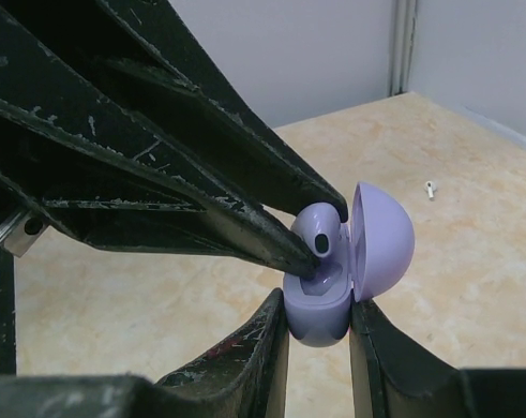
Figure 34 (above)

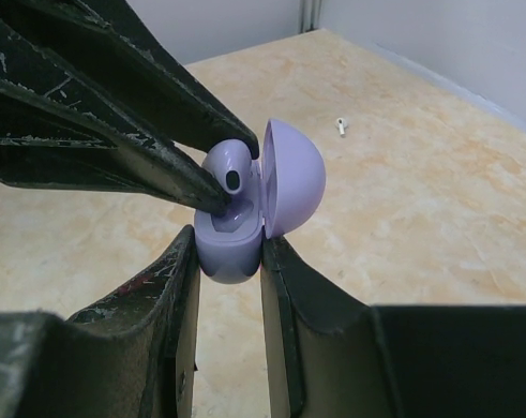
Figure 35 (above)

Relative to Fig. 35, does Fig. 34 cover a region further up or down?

up

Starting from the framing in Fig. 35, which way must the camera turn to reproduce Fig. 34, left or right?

left

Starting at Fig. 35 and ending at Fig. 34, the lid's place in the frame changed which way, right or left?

right

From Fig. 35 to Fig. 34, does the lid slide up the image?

no

